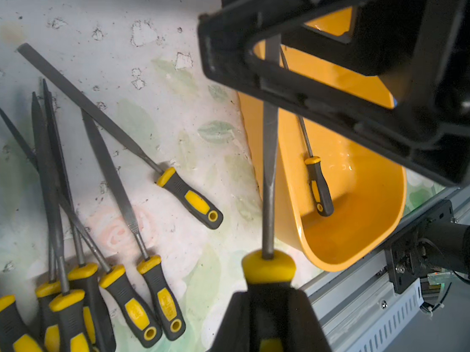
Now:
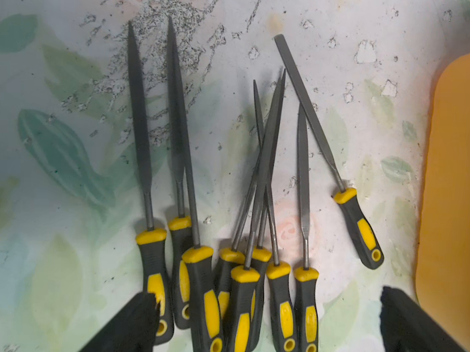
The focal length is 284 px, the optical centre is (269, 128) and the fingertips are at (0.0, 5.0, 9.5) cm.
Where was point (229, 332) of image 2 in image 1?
out of view
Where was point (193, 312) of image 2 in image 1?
out of view
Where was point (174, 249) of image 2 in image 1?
out of view
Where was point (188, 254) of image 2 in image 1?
out of view
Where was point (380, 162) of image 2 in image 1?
[198, 132]
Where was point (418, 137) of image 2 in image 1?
[229, 95]
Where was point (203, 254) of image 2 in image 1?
out of view
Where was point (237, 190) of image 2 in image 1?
[36, 221]
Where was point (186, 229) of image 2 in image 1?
out of view
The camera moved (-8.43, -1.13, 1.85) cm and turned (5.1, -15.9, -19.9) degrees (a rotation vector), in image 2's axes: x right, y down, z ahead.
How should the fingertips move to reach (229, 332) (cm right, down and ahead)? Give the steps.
Match in image 1: out of view, so can't triangulate
Depth ≈ 16.9 cm
Right of the camera ≈ -2.4 cm
Down from the camera ≈ 11.3 cm
From the fingertips = (right, down, depth) - fingertips = (-2.4, 11.3, 16.9) - (0.0, 5.0, 9.5) = (-2.4, 6.3, 7.4) cm
Would the fingertips close on that exact spot? no
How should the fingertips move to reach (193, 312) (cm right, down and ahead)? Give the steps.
Match in image 1: out of view, so can't triangulate
Depth ≈ 16.3 cm
Right of the camera ≈ -4.4 cm
Down from the camera ≈ 9.8 cm
From the fingertips = (right, down, depth) - fingertips = (-4.4, 9.8, 16.3) - (0.0, 5.0, 9.5) = (-4.4, 4.8, 6.8) cm
Would the fingertips close on that exact spot? no
